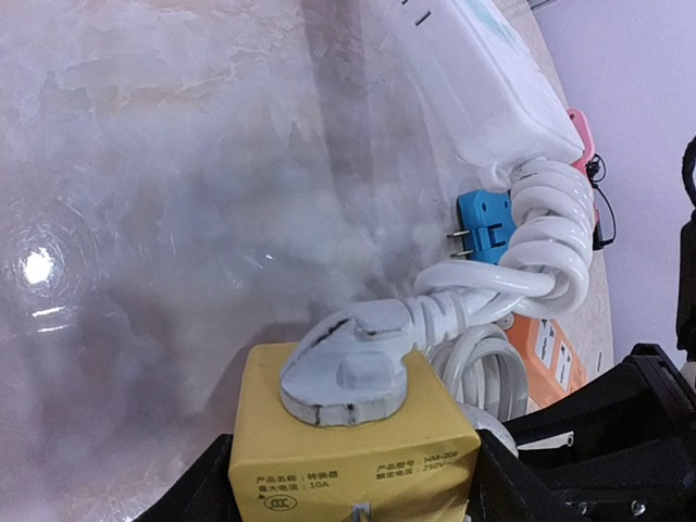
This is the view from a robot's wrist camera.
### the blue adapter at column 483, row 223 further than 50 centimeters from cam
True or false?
false

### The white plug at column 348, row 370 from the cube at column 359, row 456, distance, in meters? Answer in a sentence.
The actual distance between the white plug at column 348, row 370 and the cube at column 359, row 456 is close to 0.022 meters.

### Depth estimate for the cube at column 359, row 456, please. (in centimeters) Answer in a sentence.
The range from the camera to the cube at column 359, row 456 is 7.7 centimeters.

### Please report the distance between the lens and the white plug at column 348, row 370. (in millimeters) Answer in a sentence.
The distance between the lens and the white plug at column 348, row 370 is 91 millimeters.

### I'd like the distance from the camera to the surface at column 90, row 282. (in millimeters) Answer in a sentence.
From the lens, the surface at column 90, row 282 is about 109 millimeters away.

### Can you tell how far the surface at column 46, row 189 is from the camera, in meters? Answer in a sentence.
The range from the camera to the surface at column 46, row 189 is 0.100 meters.

